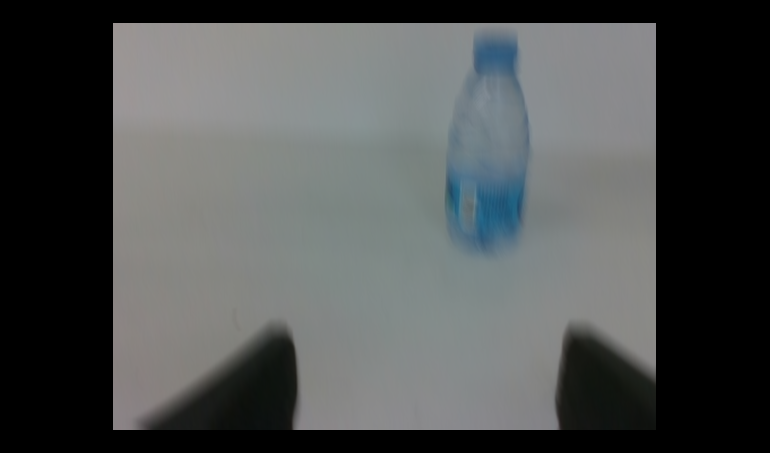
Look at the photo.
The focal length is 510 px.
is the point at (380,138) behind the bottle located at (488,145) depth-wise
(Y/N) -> Y
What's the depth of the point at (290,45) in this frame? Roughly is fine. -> approx. 24 inches
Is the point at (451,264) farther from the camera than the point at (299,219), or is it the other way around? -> the point at (299,219)
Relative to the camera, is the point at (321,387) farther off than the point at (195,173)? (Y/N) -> N
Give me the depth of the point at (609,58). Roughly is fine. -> approx. 22 inches
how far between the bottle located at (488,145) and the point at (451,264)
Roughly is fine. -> approx. 4 inches
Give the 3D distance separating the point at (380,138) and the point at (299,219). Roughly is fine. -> approx. 8 inches
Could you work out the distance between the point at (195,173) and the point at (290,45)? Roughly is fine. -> approx. 7 inches
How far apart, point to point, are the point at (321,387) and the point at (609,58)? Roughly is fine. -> approx. 19 inches
